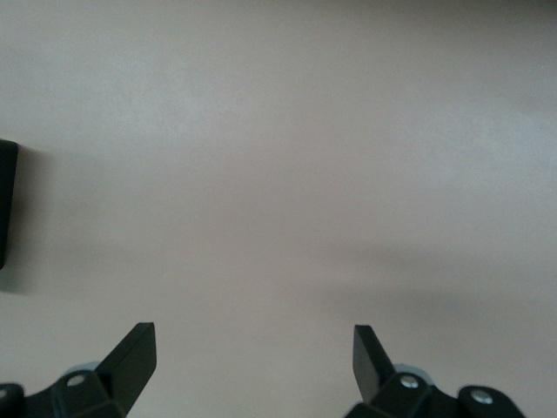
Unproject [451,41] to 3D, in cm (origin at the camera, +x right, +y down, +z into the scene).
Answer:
(26.6, -26.4, 52.0)

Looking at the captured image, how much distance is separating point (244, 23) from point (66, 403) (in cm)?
55.1

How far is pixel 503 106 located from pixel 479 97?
4.1 cm

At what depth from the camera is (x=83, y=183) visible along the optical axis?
560mm

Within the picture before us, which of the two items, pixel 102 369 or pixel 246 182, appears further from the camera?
pixel 246 182

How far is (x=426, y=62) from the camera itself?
52.5cm

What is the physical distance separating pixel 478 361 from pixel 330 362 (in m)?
0.26

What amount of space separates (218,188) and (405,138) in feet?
1.03

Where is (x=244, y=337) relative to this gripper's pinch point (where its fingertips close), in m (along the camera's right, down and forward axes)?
(-0.053, 0.162, 0.424)

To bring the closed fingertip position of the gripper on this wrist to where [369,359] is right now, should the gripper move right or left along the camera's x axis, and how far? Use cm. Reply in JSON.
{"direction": "right", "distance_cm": 4.2}

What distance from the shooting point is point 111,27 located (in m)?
0.53

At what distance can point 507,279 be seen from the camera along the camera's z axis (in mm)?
565

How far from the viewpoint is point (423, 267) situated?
56.6 cm

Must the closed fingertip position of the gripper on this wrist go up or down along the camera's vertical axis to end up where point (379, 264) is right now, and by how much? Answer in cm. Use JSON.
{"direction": "down", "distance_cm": 3.1}

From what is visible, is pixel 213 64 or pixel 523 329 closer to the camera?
pixel 213 64

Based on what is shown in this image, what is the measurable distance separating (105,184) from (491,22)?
667 millimetres

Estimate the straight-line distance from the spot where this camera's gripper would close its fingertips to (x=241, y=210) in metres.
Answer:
0.40

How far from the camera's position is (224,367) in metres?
0.59

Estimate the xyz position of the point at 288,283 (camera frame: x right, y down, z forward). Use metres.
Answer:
(0.013, 0.124, 0.574)

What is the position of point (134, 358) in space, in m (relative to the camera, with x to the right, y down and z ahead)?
(-0.056, 0.057, 0.128)

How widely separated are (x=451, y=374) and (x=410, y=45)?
1.837 ft

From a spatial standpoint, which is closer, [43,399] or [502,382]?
[43,399]

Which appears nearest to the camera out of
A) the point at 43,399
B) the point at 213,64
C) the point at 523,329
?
the point at 43,399

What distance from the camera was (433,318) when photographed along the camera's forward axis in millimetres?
576

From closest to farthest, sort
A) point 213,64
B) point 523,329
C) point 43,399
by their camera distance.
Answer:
point 43,399 < point 213,64 < point 523,329

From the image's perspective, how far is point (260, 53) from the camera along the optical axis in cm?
52.9

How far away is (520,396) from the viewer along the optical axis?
0.59m
